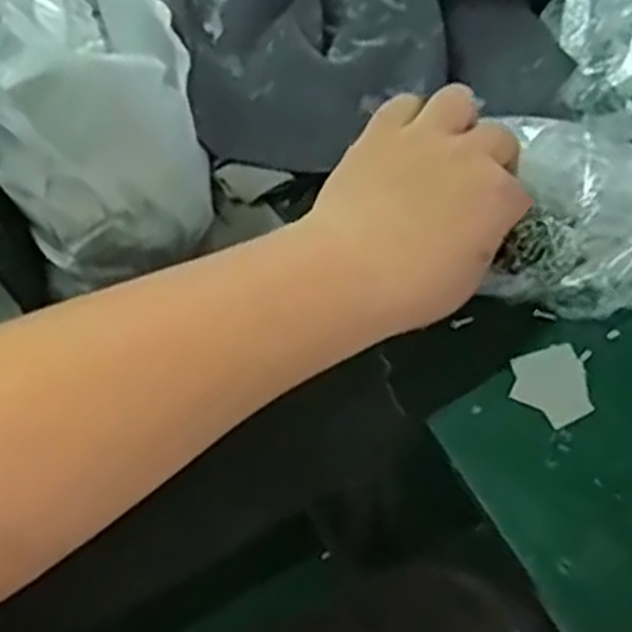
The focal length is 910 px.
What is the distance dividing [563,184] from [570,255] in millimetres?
45

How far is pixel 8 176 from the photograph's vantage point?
426 mm

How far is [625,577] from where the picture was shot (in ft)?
1.296

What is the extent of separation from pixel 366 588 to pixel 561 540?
0.261m

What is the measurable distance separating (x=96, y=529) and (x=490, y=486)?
18.2 centimetres

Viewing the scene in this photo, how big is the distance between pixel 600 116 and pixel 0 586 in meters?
0.398

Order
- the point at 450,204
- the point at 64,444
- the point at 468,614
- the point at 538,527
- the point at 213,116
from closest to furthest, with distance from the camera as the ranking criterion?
the point at 64,444 < the point at 450,204 < the point at 538,527 < the point at 213,116 < the point at 468,614

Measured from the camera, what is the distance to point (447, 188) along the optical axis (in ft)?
1.228

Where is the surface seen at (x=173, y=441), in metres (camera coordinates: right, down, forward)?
(-0.057, 0.051, 0.367)

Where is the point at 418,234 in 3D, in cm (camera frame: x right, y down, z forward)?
(4.2, -3.3, 37.0)

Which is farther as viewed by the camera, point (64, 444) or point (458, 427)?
point (458, 427)

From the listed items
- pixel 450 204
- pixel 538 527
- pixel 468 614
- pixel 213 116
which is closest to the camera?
pixel 450 204

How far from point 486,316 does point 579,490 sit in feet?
0.333

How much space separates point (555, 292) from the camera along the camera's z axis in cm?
46.6

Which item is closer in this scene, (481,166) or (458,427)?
(481,166)

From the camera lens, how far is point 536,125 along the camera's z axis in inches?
18.96

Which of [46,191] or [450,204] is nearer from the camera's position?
[450,204]

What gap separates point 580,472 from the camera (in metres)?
0.425

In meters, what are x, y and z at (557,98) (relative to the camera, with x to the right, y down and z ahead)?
(0.138, -0.124, 0.517)

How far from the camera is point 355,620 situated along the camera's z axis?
1.990ft

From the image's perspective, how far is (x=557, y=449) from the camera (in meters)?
0.433

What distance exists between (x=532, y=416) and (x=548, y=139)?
0.492ft

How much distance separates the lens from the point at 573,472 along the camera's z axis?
42.5cm
